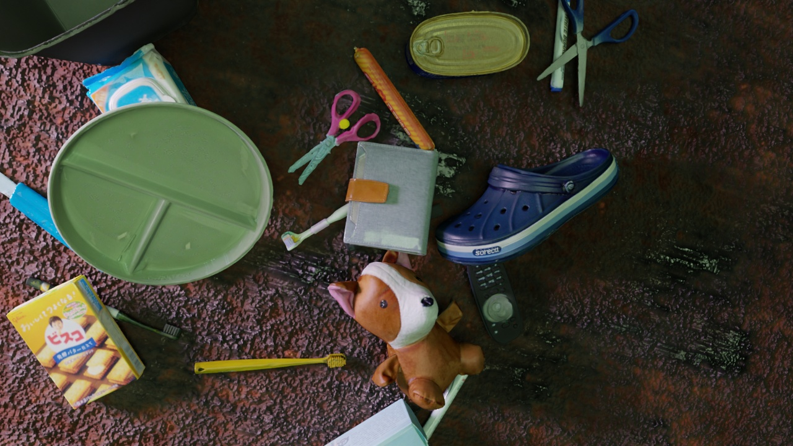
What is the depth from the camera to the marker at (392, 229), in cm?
72.6
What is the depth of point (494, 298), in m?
0.744
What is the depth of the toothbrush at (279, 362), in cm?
72.5
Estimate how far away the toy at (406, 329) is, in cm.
69.7
